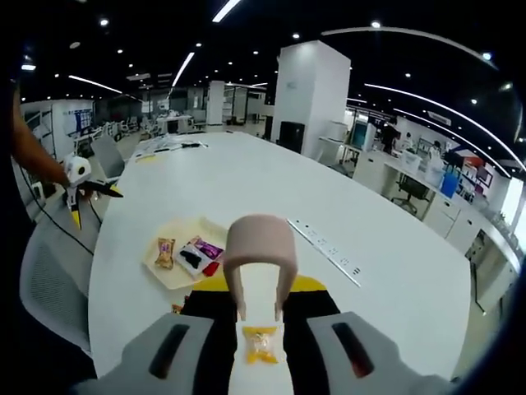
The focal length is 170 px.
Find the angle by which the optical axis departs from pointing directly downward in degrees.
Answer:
Around 61°.
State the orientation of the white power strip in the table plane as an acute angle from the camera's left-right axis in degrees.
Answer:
Around 57°.
